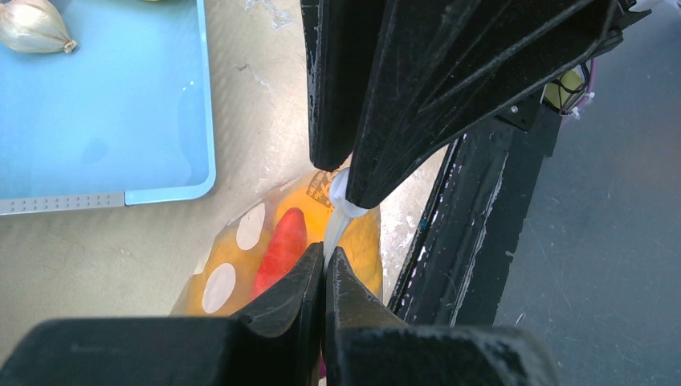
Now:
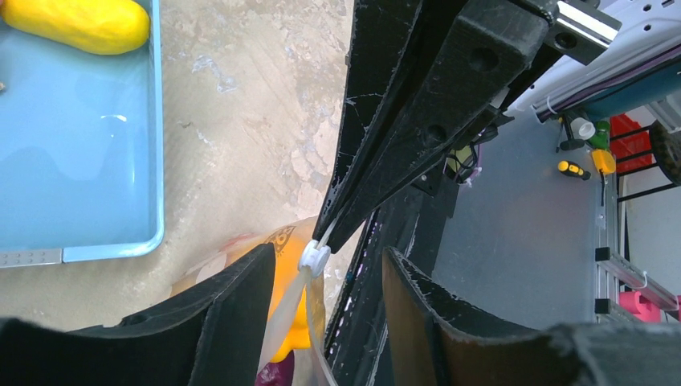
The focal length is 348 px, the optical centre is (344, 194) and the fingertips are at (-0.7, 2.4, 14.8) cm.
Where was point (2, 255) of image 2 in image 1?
[75, 198]
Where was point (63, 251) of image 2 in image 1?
[125, 194]
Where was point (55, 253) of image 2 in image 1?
[118, 196]
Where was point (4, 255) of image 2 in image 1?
[76, 198]
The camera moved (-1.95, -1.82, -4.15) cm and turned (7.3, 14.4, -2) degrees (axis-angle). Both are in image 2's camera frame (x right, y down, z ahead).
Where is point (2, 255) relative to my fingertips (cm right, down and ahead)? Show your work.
Match in image 1: (75, 198)
Lens distortion: small
Corrected for the turn = (75, 198) rotated by (-7.3, -14.4, 2) degrees = (-108, 236)
Disparity in x = -108 - 2 = -110 px
Pixels from centre = -108 - 344 = -452 px
Depth = (focal length × move right - pixels from centre × move ahead) / disparity = (348 × (-1.95) - (-452) × (-4.15)) / (-110) = (-678.6 - 1875.8) / (-110) = -2554.4 / (-110) = 23.2 cm
Right of the camera ≈ -23.1 cm
Down from the camera ≈ 4.1 cm
Offset = (right, down, depth) - fingertips = (-23.1, 4.1, 23.2) - (-0.7, 2.4, 14.8) = (-22.4, 1.7, 8.4) cm
Between the fingers? no
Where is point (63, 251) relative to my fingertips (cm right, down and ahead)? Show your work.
Match in image 1: (125, 194)
Lens distortion: small
Corrected for the turn = (125, 194) rotated by (-7.3, -14.4, 2) degrees = (-27, 233)
Disparity in x = -27 - 63 = -90 px
Pixels from centre = -27 - 344 = -371 px
Depth = (focal length × move right - pixels from centre × move ahead) / disparity = (348 × (-1.95) - (-371) × (-4.15)) / (-90) = (-678.6 - 1539.65) / (-90) = -2218.25 / (-90) = 24.6 cm
Right of the camera ≈ -20.2 cm
Down from the camera ≈ 4.1 cm
Offset = (right, down, depth) - fingertips = (-20.2, 4.1, 24.6) - (-0.7, 2.4, 14.8) = (-19.5, 1.7, 9.8) cm
Between the fingers? no
